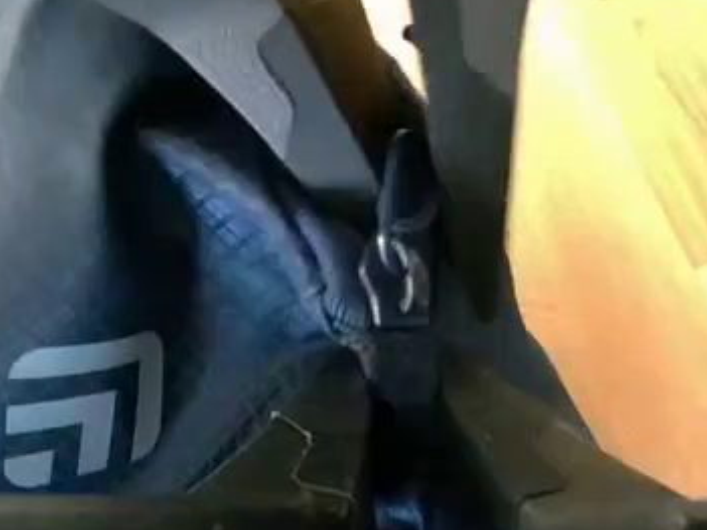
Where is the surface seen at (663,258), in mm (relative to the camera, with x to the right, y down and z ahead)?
(82, -2, 174)

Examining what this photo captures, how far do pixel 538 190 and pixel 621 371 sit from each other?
0.06 metres

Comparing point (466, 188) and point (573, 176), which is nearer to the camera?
point (466, 188)

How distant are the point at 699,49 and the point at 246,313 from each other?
0.16 m

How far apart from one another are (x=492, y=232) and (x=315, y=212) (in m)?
0.03

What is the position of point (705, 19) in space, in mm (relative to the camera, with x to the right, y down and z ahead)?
(106, -74, 196)

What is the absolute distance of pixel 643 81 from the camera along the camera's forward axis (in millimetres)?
197

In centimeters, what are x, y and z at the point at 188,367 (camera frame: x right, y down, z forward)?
(-2.9, 1.8, 11.6)

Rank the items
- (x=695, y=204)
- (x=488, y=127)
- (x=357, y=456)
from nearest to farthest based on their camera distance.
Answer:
(x=357, y=456) → (x=488, y=127) → (x=695, y=204)

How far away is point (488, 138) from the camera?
8.9 centimetres

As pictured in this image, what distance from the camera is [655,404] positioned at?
16.1cm

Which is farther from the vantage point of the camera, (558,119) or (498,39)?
(558,119)

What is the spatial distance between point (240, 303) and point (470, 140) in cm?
5.0

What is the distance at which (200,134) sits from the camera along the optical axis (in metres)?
0.11

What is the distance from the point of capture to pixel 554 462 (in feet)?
0.21

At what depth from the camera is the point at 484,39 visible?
0.267ft

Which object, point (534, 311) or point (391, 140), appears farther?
point (534, 311)

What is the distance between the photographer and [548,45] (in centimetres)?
21.8

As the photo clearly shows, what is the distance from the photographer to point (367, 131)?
9.6 cm

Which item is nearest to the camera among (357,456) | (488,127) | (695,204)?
(357,456)

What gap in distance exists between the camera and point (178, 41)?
84 millimetres

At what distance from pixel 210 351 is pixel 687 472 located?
113mm
